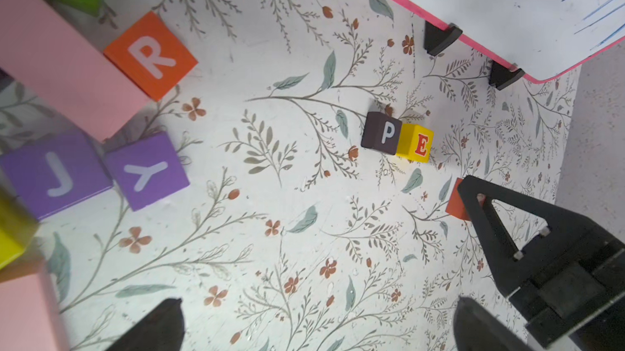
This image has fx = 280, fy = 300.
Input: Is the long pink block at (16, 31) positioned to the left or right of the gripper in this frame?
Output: Left
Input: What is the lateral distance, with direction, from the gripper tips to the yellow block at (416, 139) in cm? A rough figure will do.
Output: 8 cm right
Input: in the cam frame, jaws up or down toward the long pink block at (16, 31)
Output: Up
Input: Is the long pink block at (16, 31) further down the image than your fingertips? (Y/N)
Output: N
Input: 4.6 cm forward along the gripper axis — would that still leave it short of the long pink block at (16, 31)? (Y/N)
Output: Y
